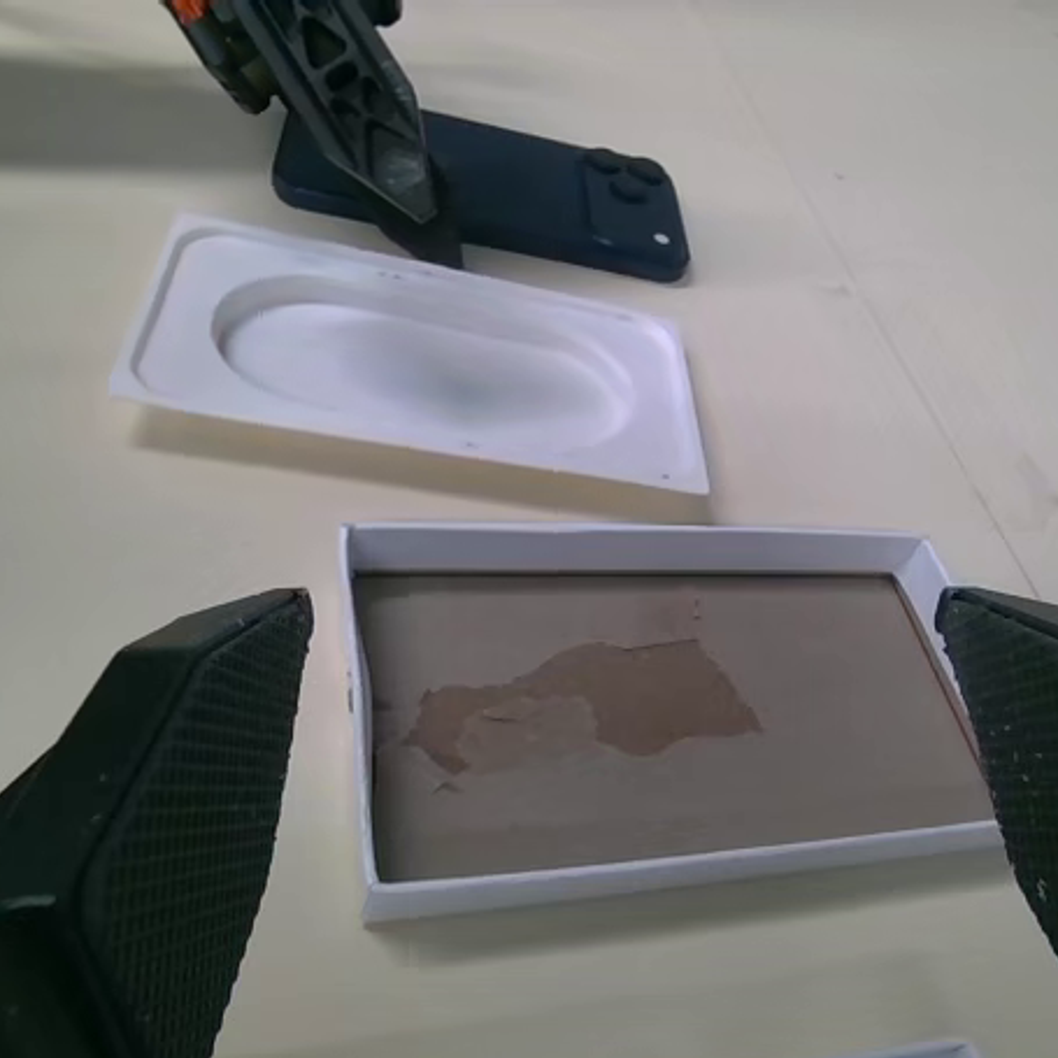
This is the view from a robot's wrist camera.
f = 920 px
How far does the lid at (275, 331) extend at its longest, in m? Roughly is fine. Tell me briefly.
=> A ruler laid along the lid at (275, 331) would read about 0.17m.
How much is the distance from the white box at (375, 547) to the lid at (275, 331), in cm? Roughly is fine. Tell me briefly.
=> The estimated distance from the lid at (275, 331) to the white box at (375, 547) is 9cm.
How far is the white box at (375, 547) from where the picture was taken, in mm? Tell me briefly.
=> The white box at (375, 547) appears at a camera distance of 234mm.
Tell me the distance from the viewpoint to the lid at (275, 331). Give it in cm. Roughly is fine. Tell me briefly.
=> Measured from the camera, the lid at (275, 331) is 28cm away.
